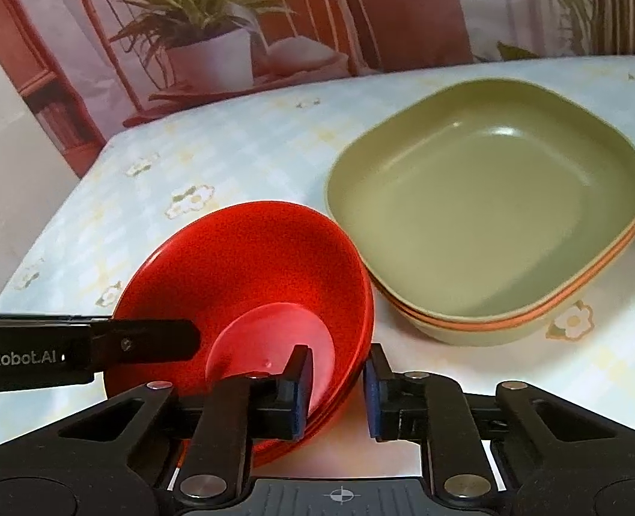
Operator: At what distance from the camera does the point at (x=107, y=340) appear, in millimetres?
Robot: 152 millimeters.
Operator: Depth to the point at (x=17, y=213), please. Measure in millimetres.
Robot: 928 millimeters.
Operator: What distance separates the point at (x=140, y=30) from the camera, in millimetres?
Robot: 553 millimeters.
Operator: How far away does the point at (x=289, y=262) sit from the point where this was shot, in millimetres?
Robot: 193 millimeters.
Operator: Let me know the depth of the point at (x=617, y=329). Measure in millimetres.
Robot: 169 millimeters.
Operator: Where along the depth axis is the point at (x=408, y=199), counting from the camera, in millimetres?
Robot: 261 millimeters.
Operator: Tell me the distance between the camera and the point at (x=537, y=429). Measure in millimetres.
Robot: 67 millimeters.
